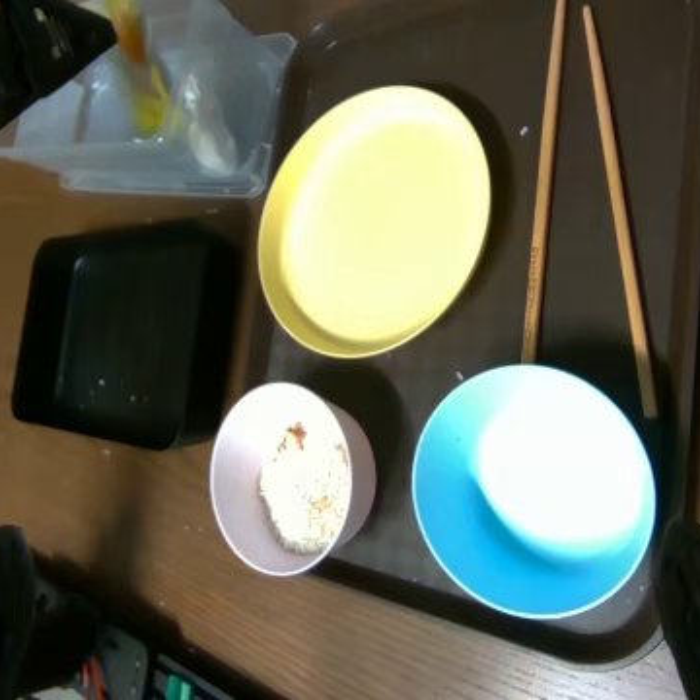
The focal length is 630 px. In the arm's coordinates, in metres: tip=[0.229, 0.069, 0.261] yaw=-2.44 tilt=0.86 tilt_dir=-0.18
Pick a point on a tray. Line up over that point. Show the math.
Tray: at (461, 47)
Spot straight below the gripper: (648, 510)
Gap right in the picture ≈ -0.093 m
Gap up in the picture ≈ 0.291 m
Picture right, in the arm's axes = (cos(yaw), sin(yaw)) = (cos(-2.44), sin(-2.44)) = (-0.764, -0.645)
Picture up, in the arm's axes = (-sin(yaw), cos(yaw)) = (0.645, -0.764)
Move = gap right × picture right + gap up × picture up = -0.093 × (-0.764, -0.645) + 0.291 × (0.645, -0.764) = (0.259, -0.162) m
Target = tip + move = (0.229, 0.069) + (0.259, -0.162) = (0.488, -0.093) m
Distance to move = √(0.259² + (-0.162)²) = 0.305 m
Already lined up (within 0.02 m)? 0.305 ≥ 0.02, so no
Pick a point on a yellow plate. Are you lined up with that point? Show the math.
Yellow plate: at (374, 220)
Spot straight below the gripper: (648, 510)
Gap right in the picture ≈ -0.165 m
Gap up in the picture ≈ 0.188 m
Picture right, in the arm's axes = (cos(yaw), sin(yaw)) = (cos(-2.44), sin(-2.44)) = (-0.764, -0.645)
Picture up, in the arm's axes = (-sin(yaw), cos(yaw)) = (0.645, -0.764)
Move = gap right × picture right + gap up × picture up = -0.165 × (-0.764, -0.645) + 0.188 × (0.645, -0.764) = (0.247, -0.037) m
Target = tip + move = (0.229, 0.069) + (0.247, -0.037) = (0.476, 0.032) m
Distance to move = √(0.247² + (-0.037)²) = 0.250 m
Lined up (within 0.02 m)? 0.250 ≥ 0.02, so no
